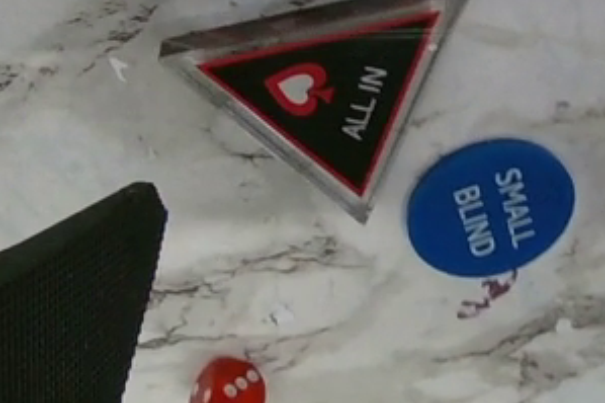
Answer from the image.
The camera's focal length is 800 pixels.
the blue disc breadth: 5 cm
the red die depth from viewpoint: 23 cm
